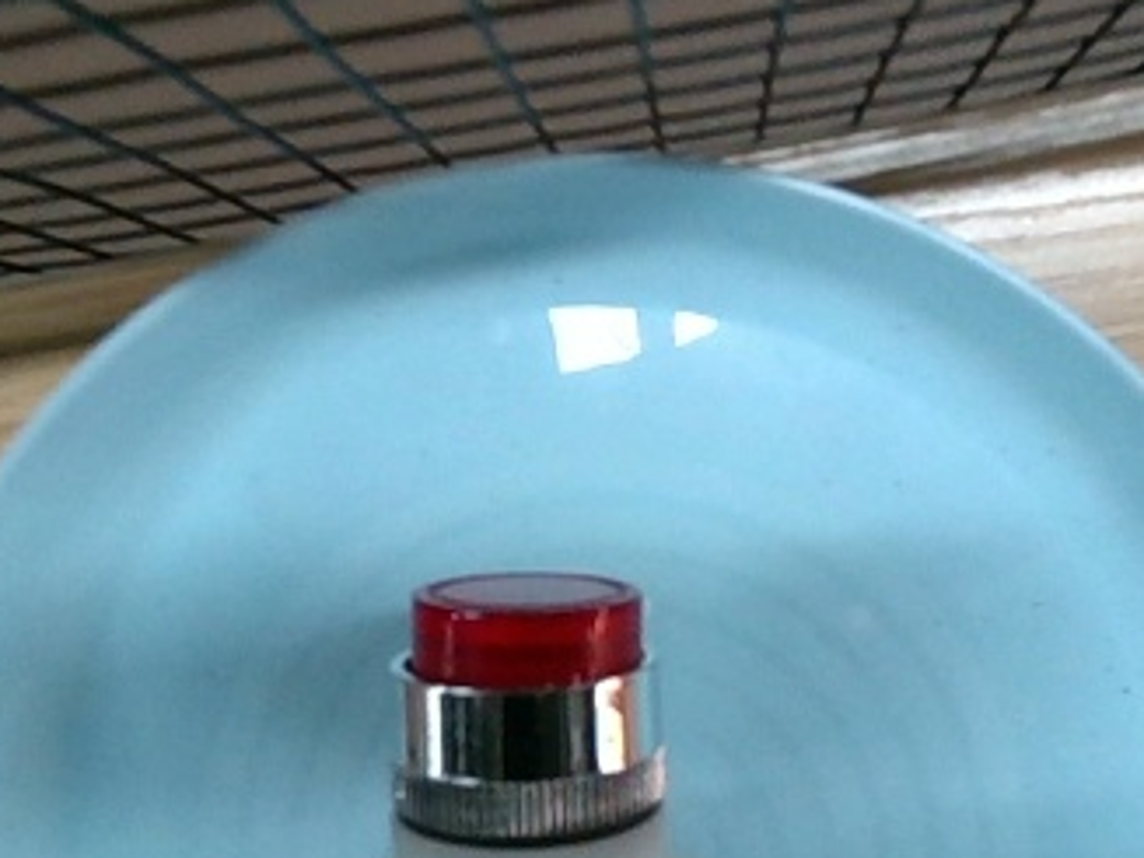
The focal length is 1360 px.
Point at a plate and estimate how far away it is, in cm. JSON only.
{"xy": [1019, 807], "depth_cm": 18.2}
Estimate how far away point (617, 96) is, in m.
0.16
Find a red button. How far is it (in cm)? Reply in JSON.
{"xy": [505, 625], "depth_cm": 13.4}
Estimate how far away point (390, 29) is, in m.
0.13
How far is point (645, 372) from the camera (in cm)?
17.7
